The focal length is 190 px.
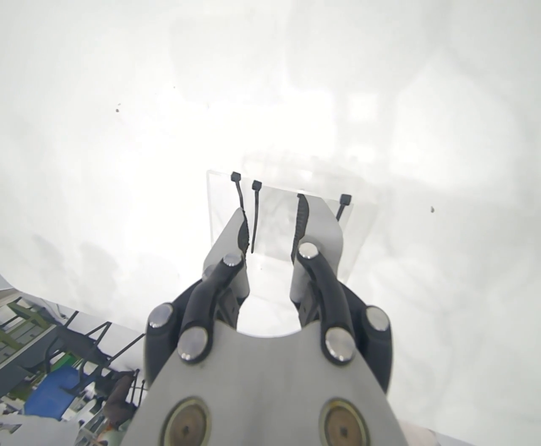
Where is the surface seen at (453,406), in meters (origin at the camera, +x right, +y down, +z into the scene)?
(0.195, 0.227, 0.213)

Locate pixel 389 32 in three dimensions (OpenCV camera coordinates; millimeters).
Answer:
(49, -81, 86)

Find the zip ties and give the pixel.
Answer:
(255, 215)

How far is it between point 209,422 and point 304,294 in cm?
4.9

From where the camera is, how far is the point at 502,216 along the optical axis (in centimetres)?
11.0

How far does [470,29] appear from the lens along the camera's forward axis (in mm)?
79

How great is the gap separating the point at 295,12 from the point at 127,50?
0.11 m

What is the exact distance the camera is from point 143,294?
288 mm

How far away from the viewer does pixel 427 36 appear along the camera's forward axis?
0.08 m

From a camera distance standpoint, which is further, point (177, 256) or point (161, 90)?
point (177, 256)

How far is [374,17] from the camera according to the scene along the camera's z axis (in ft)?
0.28

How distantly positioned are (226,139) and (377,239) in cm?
13.2

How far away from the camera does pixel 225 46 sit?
106 mm

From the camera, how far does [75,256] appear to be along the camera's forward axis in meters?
0.28

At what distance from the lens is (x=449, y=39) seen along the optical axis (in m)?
0.08

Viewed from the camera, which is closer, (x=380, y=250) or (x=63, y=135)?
(x=380, y=250)

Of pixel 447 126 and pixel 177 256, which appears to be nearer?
pixel 447 126

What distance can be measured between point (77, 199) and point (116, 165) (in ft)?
0.32
